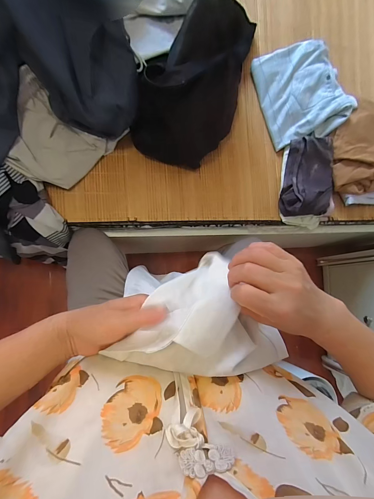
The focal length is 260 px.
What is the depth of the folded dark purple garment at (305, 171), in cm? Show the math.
Edges: (309, 135), (309, 216)
Real size ≈ 22.1 cm
Size in the image = 216 − 135 = 81 px
Depth = focal length × real size ÷ size in the image = 260 × 22.1 ÷ 81 = 70.9 cm
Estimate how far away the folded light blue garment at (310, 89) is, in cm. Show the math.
Edges: (290, 45), (323, 137)
Real size ≈ 26.6 cm
Size in the image = √((323 − 290)² + (137 − 45)²) = 98 px
Depth = focal length × real size ÷ size in the image = 260 × 26.6 ÷ 98 = 70.6 cm
